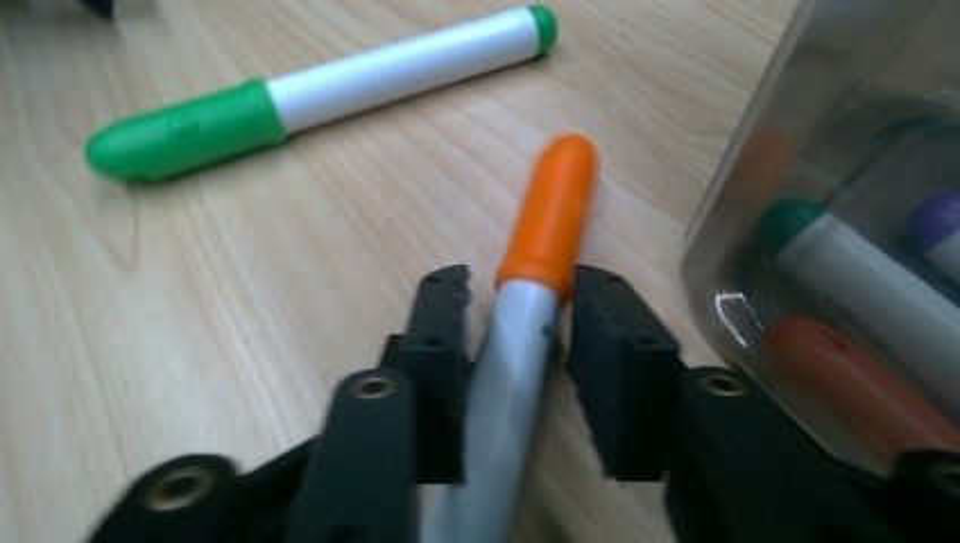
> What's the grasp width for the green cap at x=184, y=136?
0.016 m
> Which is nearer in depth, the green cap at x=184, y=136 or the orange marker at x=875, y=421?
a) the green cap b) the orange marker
b
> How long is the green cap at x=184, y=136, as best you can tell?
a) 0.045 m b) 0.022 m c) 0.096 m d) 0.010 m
a
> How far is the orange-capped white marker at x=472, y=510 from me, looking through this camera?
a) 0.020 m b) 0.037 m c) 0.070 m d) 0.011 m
c
